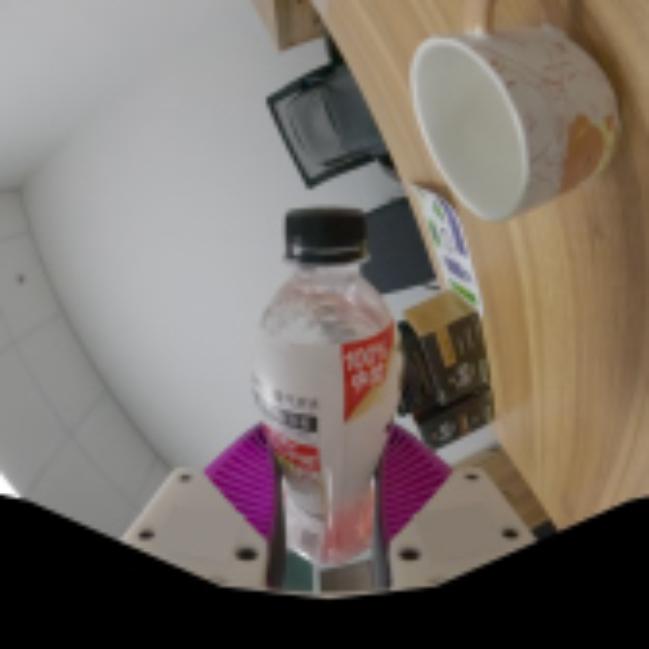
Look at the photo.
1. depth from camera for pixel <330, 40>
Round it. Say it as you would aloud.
Eighty-four centimetres.
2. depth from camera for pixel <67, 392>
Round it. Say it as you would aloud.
One hundred fifty-four centimetres.
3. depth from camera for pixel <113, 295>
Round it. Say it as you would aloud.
One hundred seventy centimetres.
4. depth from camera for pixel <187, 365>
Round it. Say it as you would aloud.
One hundred eighty-seven centimetres.
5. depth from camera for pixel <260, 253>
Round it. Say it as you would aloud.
One hundred sixty-five centimetres.
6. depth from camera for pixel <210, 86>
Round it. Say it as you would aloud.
One hundred thirty centimetres.
